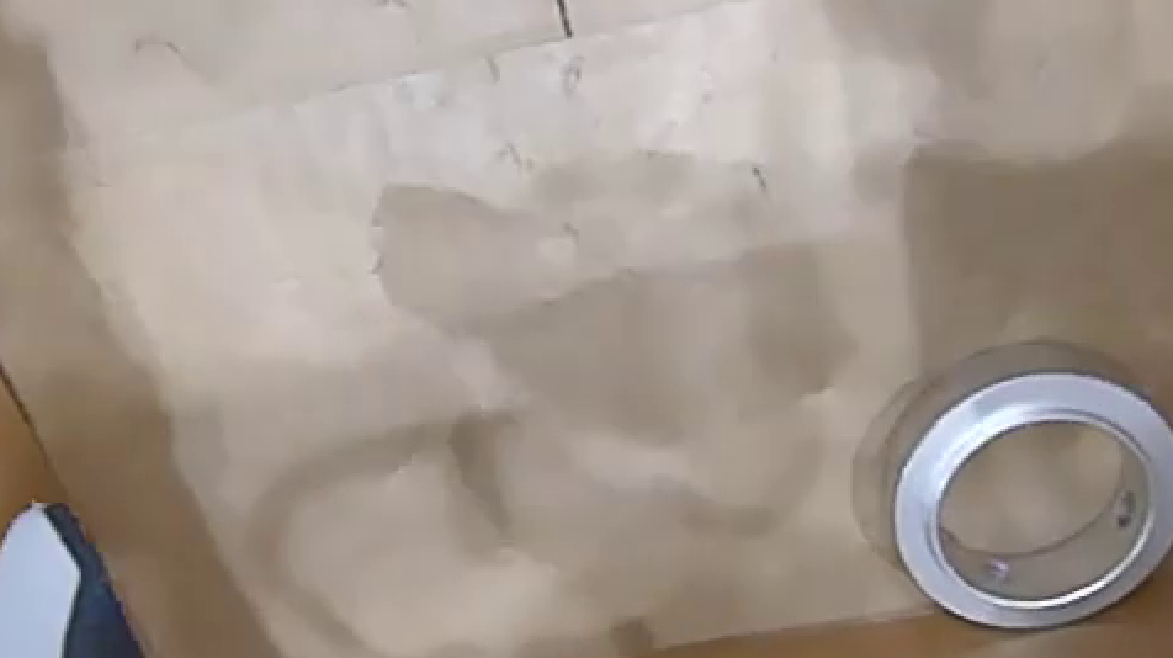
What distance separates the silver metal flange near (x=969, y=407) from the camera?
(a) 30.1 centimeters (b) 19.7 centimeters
(b)
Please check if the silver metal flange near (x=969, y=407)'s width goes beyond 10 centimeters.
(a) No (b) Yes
(a)
